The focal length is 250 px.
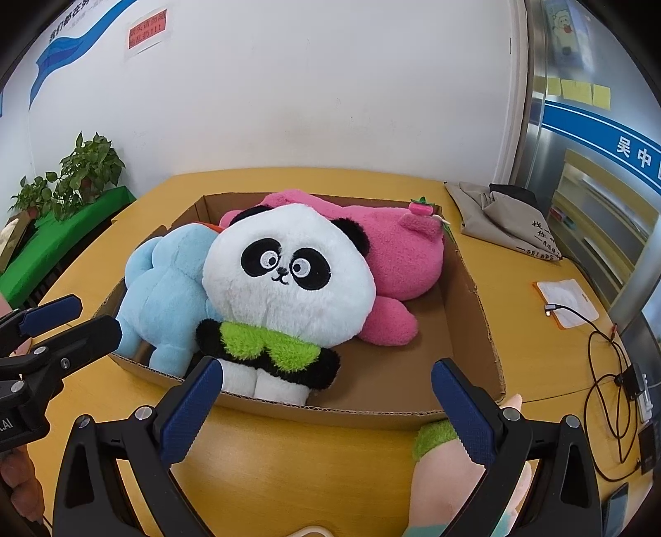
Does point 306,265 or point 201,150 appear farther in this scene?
point 201,150

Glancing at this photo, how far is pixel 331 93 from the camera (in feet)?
2.123

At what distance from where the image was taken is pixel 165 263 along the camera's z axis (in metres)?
0.257

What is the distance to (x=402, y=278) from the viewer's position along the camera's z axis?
0.291 meters

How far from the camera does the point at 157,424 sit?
0.194ft

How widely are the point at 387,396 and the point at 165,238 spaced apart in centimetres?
32.7

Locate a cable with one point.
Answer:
[553,308]

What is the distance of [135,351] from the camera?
0.727 ft

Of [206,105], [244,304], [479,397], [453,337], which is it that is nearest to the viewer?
[479,397]

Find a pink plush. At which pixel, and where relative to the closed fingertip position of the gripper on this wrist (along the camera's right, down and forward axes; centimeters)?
[397,256], offset (7.7, -6.9, 15.5)

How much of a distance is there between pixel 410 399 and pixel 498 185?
30.12 inches

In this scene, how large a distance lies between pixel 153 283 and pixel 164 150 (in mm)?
930

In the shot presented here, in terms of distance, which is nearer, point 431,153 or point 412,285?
point 412,285

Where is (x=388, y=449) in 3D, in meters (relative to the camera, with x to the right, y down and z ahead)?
(0.058, 0.160, 0.206)

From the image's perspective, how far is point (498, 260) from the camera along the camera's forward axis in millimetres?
449

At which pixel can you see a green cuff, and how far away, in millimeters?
[433, 439], 173 millimeters

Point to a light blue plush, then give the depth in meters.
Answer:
(165, 289), 0.243 meters

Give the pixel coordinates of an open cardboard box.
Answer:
(351, 411)

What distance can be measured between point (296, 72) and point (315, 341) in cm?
83.0

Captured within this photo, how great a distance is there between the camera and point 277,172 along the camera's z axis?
0.803 m

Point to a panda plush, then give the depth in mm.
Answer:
[289,281], 201 mm

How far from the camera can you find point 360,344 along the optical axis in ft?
0.979

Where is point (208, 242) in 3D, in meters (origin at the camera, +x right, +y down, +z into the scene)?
(-0.146, -0.051, 0.280)
